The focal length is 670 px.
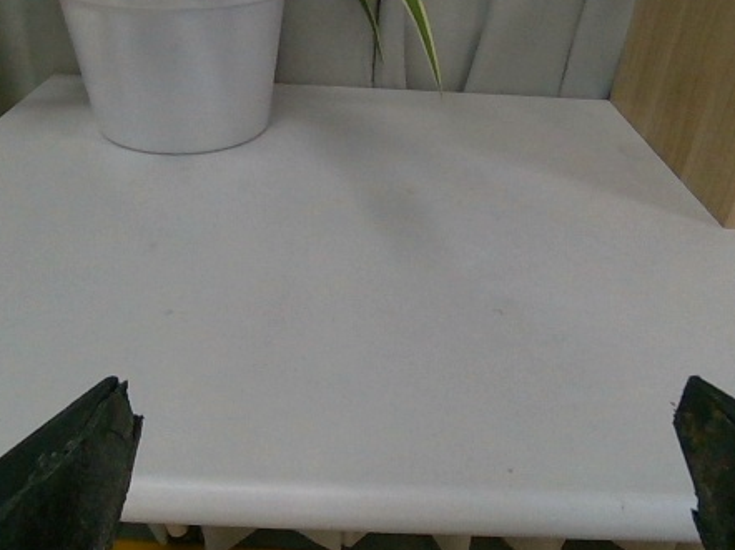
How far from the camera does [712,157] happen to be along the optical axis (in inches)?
19.22

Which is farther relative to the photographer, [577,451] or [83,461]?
[577,451]

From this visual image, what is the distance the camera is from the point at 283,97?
2.024 feet

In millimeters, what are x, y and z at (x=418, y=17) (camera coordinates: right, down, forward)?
(20, -104, 270)

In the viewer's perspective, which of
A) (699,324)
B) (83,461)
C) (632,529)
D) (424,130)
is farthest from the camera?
(424,130)

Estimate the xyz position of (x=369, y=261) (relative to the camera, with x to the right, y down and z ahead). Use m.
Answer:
(0.001, -0.008, 0.405)

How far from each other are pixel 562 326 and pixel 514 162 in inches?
8.26

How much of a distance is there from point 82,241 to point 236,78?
0.567ft

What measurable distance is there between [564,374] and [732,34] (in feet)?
0.963

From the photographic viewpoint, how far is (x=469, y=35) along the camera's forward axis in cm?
63.4

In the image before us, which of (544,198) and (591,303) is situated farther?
(544,198)

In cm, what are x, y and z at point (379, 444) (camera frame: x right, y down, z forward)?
(0.5, 7.2, 28.4)

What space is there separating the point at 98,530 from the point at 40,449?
1.6 cm

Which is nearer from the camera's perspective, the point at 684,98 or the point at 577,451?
the point at 577,451

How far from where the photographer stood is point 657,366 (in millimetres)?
347

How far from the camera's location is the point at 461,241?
0.435 m

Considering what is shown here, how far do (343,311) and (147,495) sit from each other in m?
0.145

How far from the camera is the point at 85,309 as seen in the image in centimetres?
34.5

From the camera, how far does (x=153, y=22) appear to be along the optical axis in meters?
0.432

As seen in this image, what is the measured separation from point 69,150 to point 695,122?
18.79 inches

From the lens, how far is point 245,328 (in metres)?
0.343

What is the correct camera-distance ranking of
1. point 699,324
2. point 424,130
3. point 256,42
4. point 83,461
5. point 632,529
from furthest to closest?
point 424,130 → point 256,42 → point 699,324 → point 632,529 → point 83,461

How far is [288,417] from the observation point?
292 millimetres
